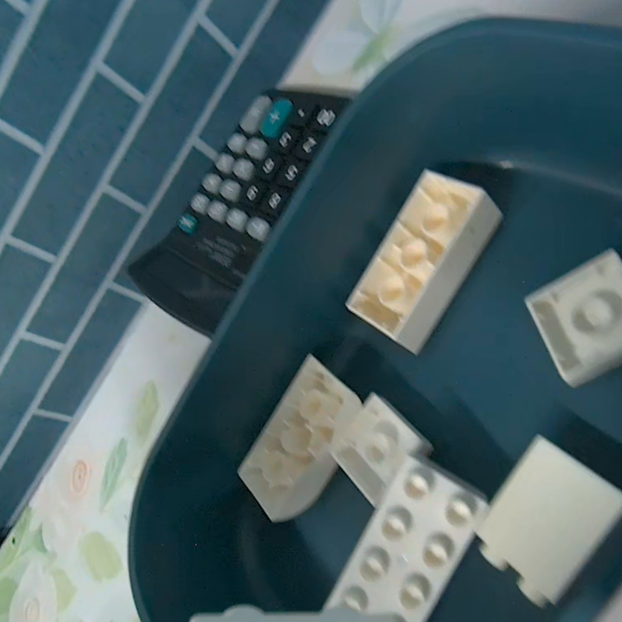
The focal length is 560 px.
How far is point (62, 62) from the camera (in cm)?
33.7
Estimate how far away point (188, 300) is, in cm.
31.6
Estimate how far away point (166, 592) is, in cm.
22.6
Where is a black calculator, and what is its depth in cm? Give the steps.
Pixel: (192, 272)
Endpoints: (164, 309), (297, 91)
Apparent size = sqrt((297 - 164)**2 + (309 - 91)**2) = 255 px
Real size ~ 14.3 cm
Distance = focal length * real size / apparent size = 560 * 14.3 / 255 = 31.4 cm
